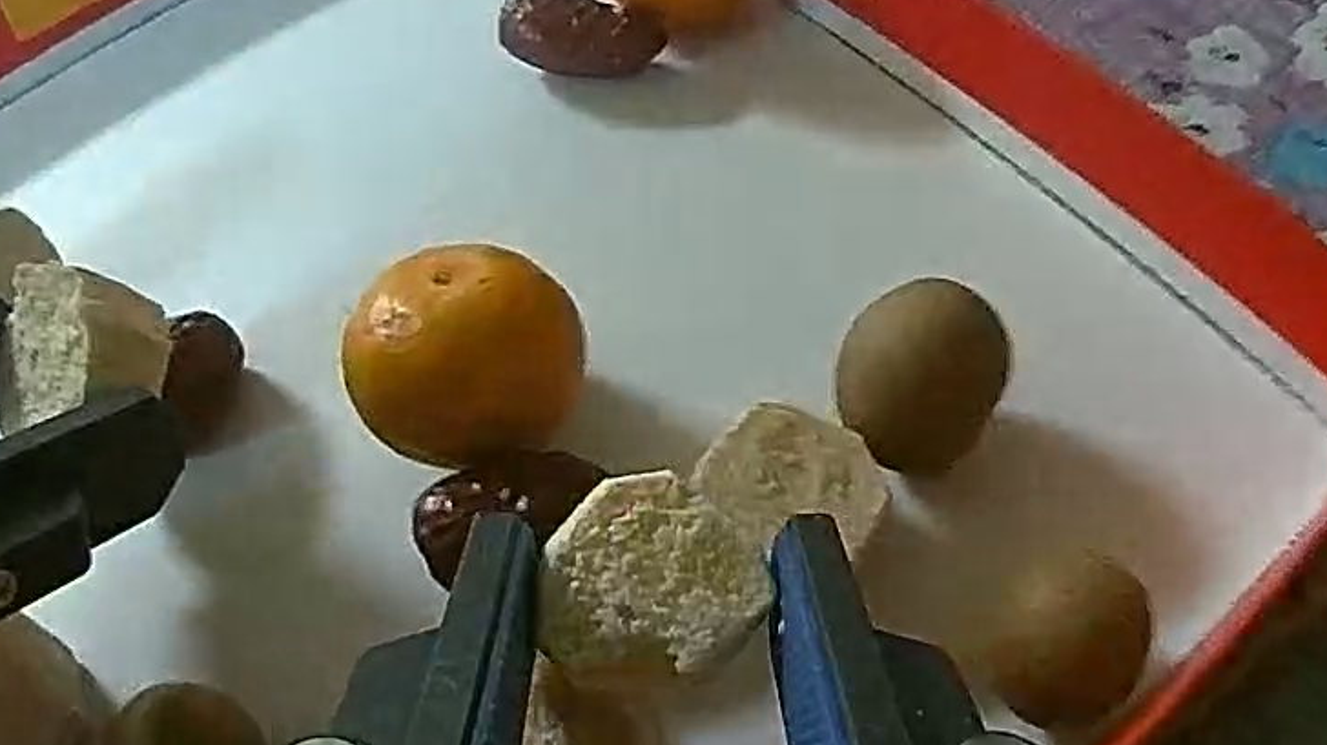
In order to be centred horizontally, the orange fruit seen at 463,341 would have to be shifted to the right.
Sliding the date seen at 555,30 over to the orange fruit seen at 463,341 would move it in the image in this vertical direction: down.
